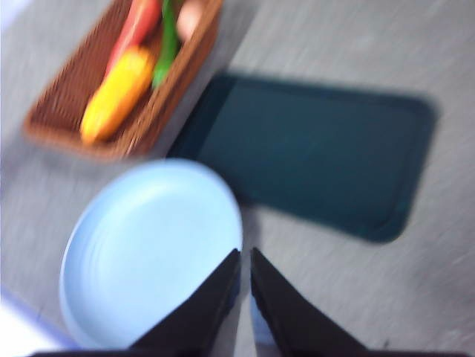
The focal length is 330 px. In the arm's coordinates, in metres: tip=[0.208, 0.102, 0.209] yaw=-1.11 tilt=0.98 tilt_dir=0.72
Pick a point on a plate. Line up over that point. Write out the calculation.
Plate: at (142, 246)
Where the gripper would land: (322, 329)
Offset right in the image ~ -0.182 m
Offset up in the image ~ 0.088 m
Image right, in the arm's axes = (cos(yaw), sin(yaw)) = (cos(-1.11), sin(-1.11)) = (0.445, -0.896)
Image up, in the arm's axes = (-sin(yaw), cos(yaw)) = (0.896, 0.445)
Move = offset right * image right + offset up * image up = -0.182 * (0.445, -0.896) + 0.088 * (0.896, 0.445) = (-0.002, 0.202) m
Goal = tip + move = (0.208, 0.102) + (-0.002, 0.202) = (0.206, 0.304) m
Distance to move = sqrt((-0.002)**2 + 0.202**2) = 0.202 m
Lined up to begin with (within 0.02 m)? 0.202 >= 0.02, so no
